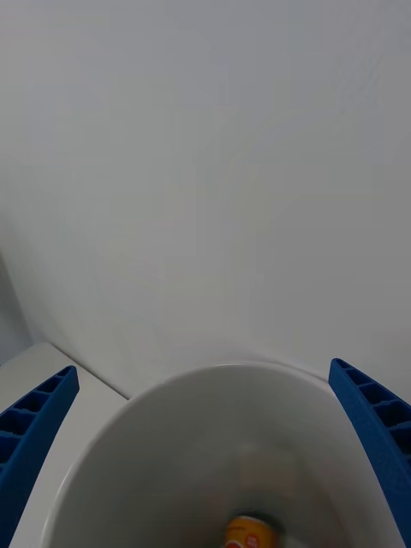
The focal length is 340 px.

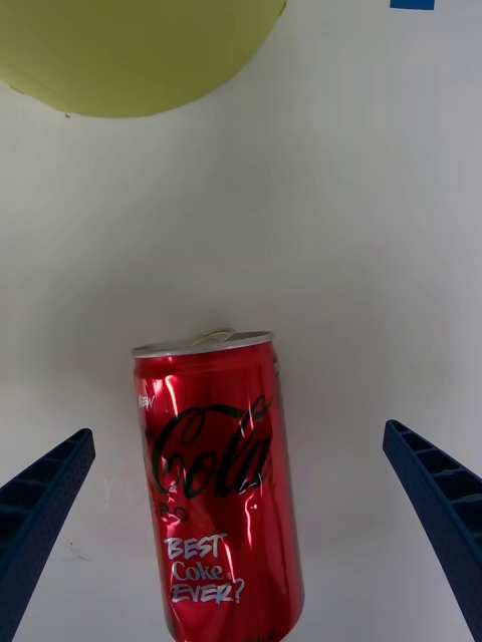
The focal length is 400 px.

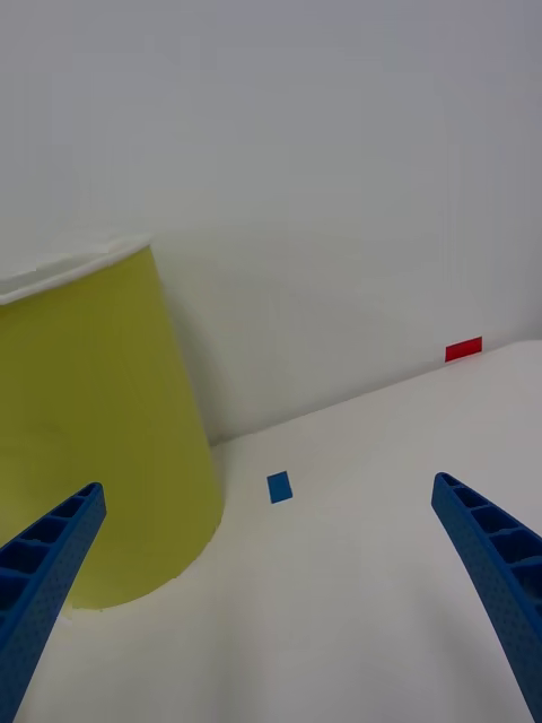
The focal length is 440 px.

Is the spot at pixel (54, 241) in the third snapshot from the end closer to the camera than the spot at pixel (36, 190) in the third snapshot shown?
No
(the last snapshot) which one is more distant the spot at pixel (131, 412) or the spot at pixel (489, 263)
The spot at pixel (489, 263)
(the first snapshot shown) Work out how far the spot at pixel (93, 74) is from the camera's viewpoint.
270 mm
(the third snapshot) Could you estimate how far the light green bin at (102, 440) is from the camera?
269 mm
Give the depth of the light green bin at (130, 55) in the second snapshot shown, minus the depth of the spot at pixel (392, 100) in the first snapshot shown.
-32 mm
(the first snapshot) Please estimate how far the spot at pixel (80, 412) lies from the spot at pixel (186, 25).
581 mm
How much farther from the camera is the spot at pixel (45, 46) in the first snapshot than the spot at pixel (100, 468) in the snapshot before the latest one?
114 mm
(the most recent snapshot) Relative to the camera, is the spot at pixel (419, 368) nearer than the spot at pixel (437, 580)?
No
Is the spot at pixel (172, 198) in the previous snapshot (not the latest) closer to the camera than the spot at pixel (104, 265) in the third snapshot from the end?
Yes
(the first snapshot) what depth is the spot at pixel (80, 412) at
580 mm
